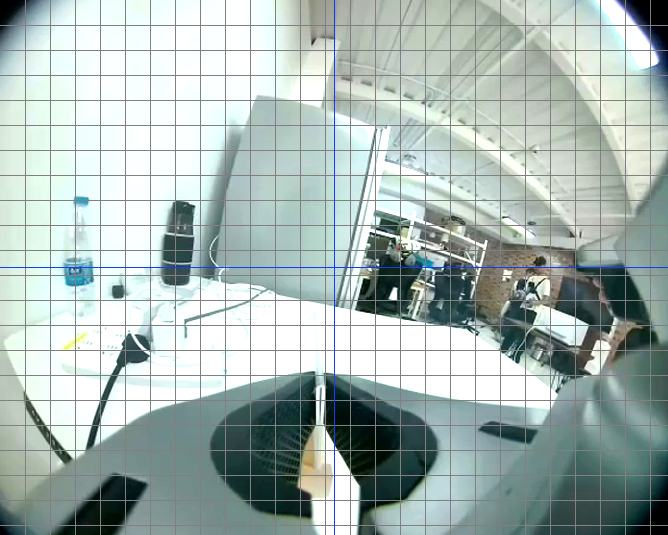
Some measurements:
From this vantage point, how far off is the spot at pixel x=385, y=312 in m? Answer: 2.26
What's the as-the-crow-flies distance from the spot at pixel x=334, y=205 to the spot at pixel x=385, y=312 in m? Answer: 1.92
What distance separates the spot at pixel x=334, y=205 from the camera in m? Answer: 0.65
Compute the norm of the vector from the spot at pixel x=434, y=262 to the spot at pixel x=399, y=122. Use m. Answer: 2.86
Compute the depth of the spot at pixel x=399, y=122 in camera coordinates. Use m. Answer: 2.19
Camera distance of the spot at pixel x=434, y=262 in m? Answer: 3.80
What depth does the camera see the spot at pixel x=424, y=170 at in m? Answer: 3.31
